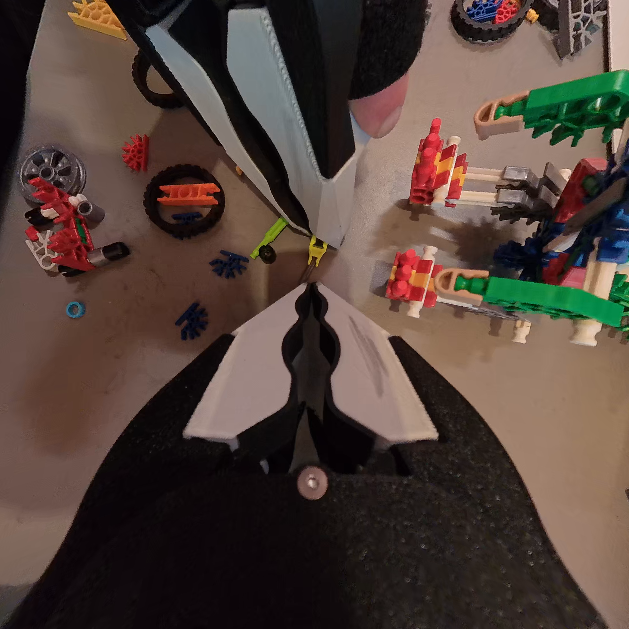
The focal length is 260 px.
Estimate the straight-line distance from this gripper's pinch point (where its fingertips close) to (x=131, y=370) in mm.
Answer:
117

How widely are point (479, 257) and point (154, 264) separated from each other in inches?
7.57

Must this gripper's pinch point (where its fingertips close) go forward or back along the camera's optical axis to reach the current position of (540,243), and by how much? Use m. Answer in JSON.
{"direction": "back", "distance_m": 0.029}

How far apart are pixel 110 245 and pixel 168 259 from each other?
1.23 inches

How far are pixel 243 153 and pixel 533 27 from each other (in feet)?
0.684

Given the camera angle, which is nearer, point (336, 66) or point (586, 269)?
point (336, 66)

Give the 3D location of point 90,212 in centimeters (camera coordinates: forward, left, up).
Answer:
(15.4, 13.1, 6.0)

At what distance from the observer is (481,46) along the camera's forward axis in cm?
16.5

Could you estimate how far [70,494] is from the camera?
147mm

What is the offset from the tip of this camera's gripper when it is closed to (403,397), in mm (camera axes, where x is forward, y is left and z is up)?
(-79, -24, -38)

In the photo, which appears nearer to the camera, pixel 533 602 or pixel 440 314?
pixel 533 602

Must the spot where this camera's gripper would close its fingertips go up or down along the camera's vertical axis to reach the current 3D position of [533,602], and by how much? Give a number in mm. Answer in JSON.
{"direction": "down", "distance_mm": 57}

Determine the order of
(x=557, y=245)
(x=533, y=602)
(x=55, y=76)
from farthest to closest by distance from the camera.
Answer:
(x=55, y=76)
(x=557, y=245)
(x=533, y=602)

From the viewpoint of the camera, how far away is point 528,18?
164 mm

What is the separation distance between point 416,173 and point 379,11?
0.220ft

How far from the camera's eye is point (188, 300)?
0.157 metres

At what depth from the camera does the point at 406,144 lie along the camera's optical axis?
16.1cm

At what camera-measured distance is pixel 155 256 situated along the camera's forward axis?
0.525 feet

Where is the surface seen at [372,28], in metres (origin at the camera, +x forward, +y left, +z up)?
(0.064, -0.014, 0.069)

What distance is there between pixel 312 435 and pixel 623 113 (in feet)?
0.569

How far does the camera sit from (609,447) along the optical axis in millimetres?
140

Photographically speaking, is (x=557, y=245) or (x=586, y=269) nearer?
(x=586, y=269)

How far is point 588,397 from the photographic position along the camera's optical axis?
0.143 metres

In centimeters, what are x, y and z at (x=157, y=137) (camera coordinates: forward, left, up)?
(16.7, 10.0, 11.2)

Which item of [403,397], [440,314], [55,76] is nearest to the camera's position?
[403,397]

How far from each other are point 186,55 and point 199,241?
92 millimetres

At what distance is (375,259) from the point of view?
15.5cm
